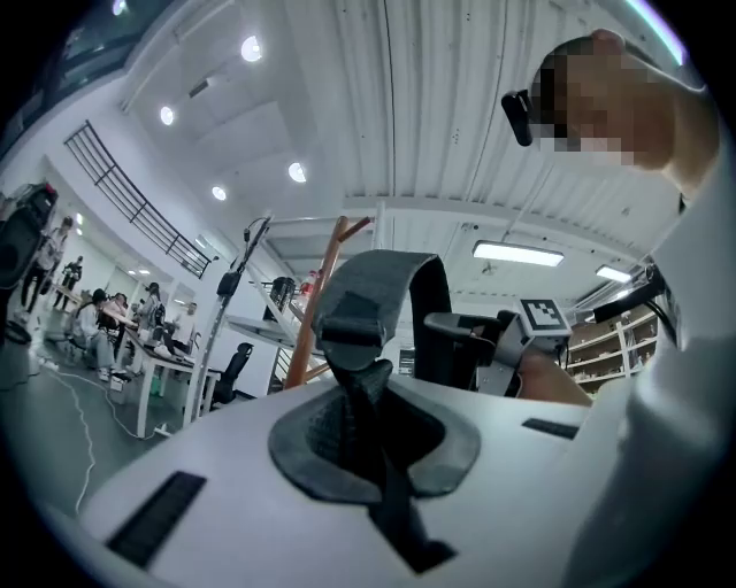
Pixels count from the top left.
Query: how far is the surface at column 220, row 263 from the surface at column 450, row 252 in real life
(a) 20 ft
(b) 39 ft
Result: (a) 20 ft
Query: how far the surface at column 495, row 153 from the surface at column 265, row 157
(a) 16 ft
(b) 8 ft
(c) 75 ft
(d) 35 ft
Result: (b) 8 ft
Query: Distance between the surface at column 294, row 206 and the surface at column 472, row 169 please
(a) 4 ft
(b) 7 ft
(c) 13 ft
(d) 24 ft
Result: (b) 7 ft
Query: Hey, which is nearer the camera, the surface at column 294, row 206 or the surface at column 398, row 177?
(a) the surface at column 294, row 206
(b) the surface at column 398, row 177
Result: (b) the surface at column 398, row 177
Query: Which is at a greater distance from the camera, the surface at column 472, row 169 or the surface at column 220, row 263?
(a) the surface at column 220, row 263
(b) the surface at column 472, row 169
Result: (a) the surface at column 220, row 263
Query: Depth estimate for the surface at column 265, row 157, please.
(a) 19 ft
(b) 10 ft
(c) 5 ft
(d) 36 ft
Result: (c) 5 ft
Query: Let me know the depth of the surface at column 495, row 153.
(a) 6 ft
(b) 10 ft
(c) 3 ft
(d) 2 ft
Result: (c) 3 ft
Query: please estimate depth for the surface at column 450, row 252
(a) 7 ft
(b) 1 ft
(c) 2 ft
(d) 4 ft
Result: (a) 7 ft
